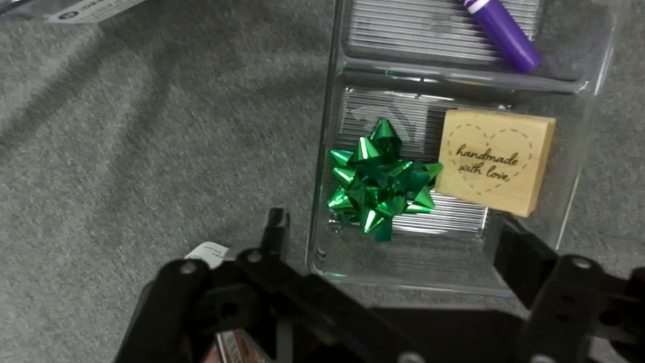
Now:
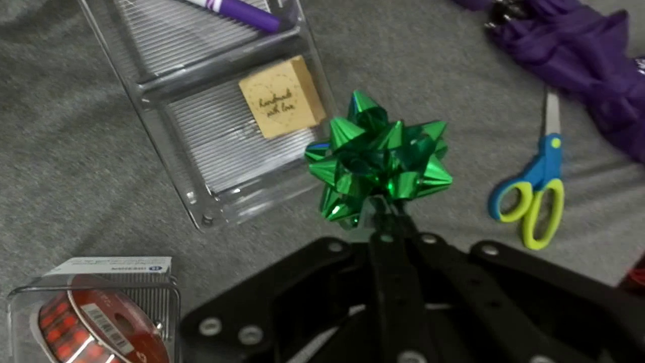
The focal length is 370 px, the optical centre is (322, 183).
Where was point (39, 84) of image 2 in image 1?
[257, 28]
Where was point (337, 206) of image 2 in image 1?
moved
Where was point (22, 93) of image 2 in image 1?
[235, 33]
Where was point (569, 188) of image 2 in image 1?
out of view
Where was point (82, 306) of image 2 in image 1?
hidden
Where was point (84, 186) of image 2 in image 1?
[253, 164]
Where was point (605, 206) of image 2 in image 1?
out of view
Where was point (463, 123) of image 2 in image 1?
out of view
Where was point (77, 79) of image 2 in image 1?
[301, 36]
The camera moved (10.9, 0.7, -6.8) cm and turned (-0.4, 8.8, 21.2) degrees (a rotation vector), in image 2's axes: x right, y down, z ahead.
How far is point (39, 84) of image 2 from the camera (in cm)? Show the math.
Same point in image 1: (257, 28)
Lens distortion: small
With the camera's turn undone = (257, 28) rotated by (0.4, -8.8, -21.2) degrees = (141, 64)
Shift in x = 141 - 39 = 102 px
Pixels from centre = 141 - 322 = -181 px
Depth = (focal length · move right - pixels from centre · move ahead) / shift = (370 · 10.9 - (-181) · (-6.8)) / 102 = (4033 - 1230.8) / 102 = 2802.2 / 102 = 27.5 cm
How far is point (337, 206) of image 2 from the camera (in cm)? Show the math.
Same point in image 1: it moved, so can't triangulate
Depth ≈ 16.9 cm
